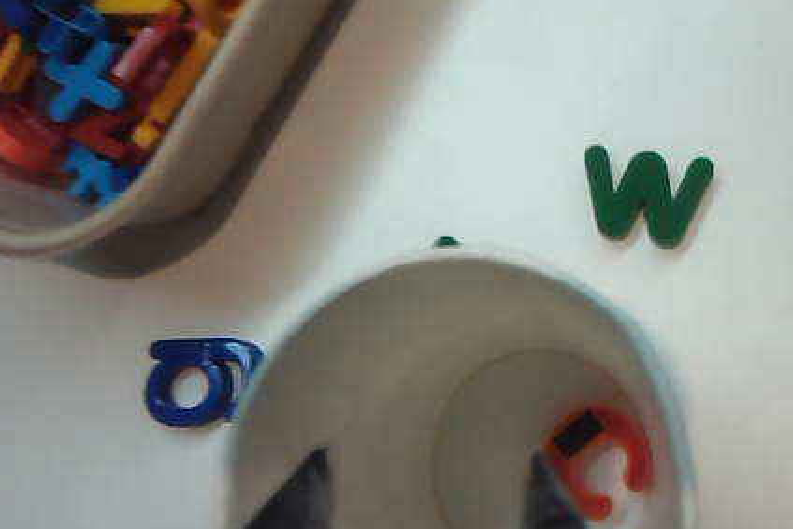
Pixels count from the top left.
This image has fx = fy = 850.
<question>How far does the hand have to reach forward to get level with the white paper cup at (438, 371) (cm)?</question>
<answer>7.8 centimetres.</answer>
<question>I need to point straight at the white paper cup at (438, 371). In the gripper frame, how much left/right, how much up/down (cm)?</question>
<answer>0.7 centimetres left; 5.7 centimetres down.</answer>
